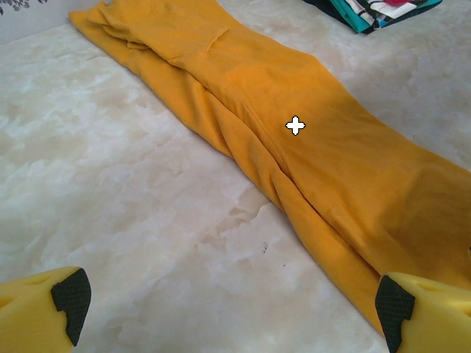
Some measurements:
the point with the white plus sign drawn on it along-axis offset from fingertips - 238 mm
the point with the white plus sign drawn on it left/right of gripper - right
